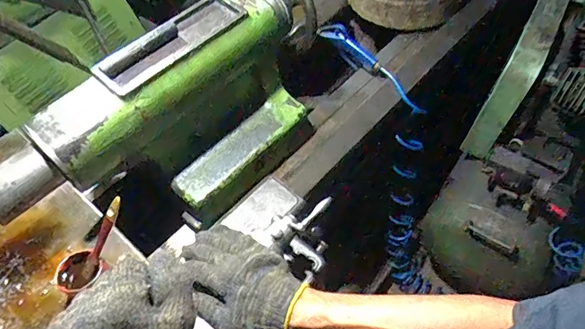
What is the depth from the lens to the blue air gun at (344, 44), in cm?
98.7
